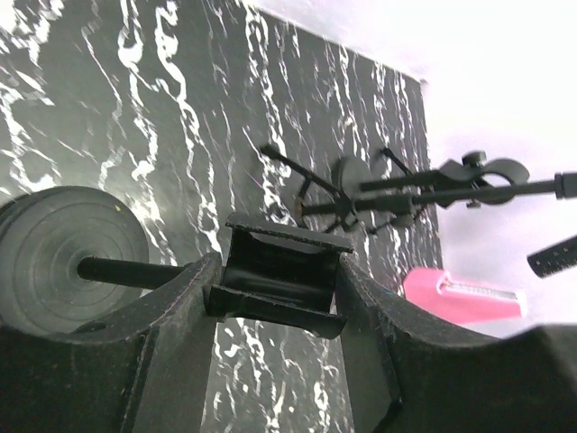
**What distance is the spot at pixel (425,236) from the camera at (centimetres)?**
Approx. 82.9 centimetres

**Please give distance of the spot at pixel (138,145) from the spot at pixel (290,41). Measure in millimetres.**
Approx. 292 millimetres

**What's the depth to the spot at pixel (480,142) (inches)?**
Approx. 33.1 inches

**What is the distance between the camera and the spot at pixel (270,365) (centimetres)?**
Approx. 41.7 centimetres

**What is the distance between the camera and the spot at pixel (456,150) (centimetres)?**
Approx. 87.8 centimetres

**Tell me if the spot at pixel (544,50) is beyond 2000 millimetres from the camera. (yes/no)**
No

